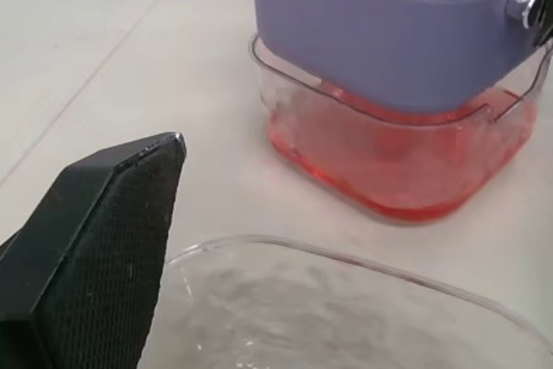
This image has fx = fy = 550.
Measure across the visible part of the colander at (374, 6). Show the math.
True span ≈ 13.6 cm
Opposite edges: (255, 2), (524, 11)
Span in the image = sqrt((524 - 255)^2 + (11 - 2)^2) = 269 px
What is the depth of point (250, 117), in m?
0.386
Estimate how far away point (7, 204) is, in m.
0.327
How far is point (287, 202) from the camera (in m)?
0.319
